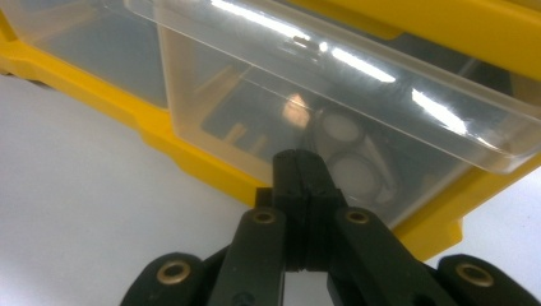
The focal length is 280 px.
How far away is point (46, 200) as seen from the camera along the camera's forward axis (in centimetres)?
13.5

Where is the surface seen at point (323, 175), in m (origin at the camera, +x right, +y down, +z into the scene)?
(0.016, 0.007, 0.086)

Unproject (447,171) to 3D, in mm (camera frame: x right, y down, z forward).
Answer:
(50, 5, 78)

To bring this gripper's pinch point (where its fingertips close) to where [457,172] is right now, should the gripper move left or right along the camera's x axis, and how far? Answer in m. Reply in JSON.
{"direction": "right", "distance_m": 0.051}

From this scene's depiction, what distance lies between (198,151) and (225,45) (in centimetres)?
6.3

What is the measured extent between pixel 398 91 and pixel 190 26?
0.07 meters

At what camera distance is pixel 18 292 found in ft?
0.36

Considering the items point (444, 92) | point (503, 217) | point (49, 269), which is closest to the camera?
point (444, 92)

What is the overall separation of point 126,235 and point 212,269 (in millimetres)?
91

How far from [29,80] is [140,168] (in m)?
0.11

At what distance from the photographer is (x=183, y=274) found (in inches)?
2.17

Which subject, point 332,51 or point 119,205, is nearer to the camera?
point 332,51

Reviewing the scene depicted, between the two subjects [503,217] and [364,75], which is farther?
[503,217]

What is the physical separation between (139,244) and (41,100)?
0.398ft

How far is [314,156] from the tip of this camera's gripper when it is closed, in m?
0.02

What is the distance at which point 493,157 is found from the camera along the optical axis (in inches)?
2.83

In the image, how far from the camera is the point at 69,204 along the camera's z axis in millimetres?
136

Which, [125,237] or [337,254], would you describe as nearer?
[337,254]

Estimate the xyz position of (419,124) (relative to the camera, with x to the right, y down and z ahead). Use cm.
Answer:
(3.4, -0.7, 6.3)

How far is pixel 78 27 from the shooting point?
0.474 ft

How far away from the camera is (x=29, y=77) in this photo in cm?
16.9

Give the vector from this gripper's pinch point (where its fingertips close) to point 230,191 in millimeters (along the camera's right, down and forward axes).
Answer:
(-30, 14, 35)

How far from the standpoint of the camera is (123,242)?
0.13 metres

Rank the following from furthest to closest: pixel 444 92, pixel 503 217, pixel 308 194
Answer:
pixel 503 217 → pixel 308 194 → pixel 444 92

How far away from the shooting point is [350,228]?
0.07 meters

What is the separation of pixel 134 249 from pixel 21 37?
0.477 feet

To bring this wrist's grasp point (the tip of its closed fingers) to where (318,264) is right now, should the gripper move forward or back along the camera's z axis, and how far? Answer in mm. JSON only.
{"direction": "back", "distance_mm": 37}
